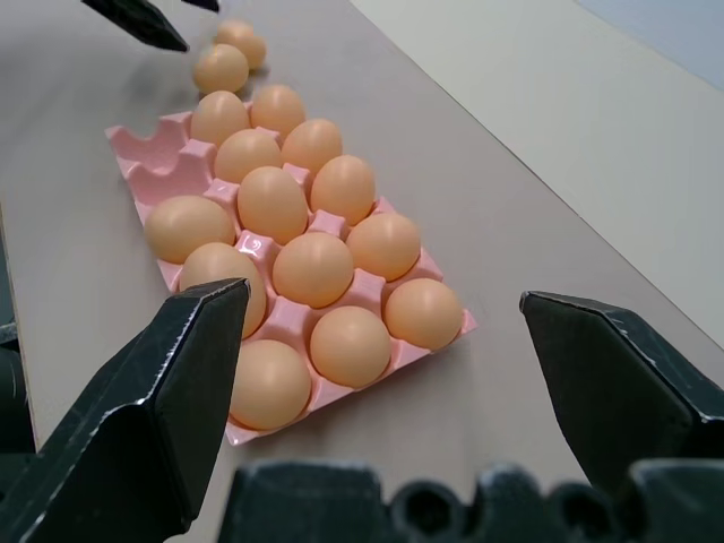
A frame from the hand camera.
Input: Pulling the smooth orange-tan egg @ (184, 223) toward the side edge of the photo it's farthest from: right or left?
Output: Right.
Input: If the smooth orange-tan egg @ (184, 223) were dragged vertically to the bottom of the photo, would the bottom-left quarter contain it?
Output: Yes.
